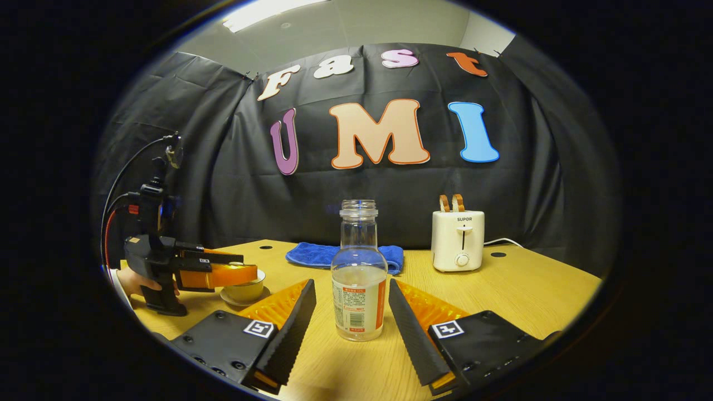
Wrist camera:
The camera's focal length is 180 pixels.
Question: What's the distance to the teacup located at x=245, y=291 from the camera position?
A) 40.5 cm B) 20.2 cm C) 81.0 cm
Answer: B)

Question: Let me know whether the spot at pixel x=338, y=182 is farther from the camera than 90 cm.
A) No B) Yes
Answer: A)

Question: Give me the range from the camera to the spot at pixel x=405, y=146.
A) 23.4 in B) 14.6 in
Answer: A)

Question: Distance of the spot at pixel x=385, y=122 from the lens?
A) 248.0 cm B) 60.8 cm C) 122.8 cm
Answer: B)

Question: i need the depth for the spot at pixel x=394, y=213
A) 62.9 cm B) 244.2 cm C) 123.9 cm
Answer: A)

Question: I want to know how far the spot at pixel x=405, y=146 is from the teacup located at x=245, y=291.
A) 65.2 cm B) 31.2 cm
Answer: A)

